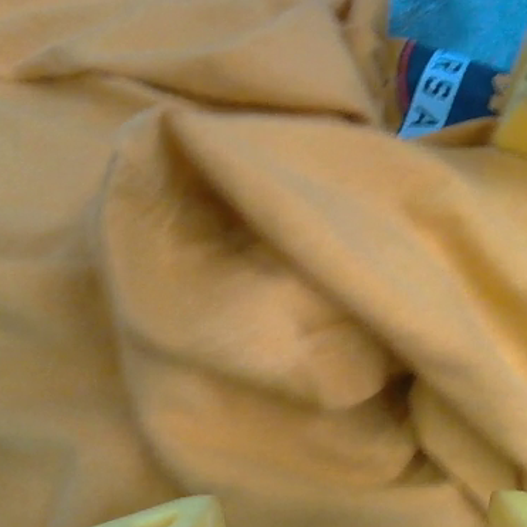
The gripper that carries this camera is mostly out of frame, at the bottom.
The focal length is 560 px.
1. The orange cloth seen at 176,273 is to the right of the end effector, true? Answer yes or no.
No
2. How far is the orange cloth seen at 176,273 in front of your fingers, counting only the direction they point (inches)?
2.0 in
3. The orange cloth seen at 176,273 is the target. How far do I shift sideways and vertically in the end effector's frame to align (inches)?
Left 1.6 in; up 1.0 in
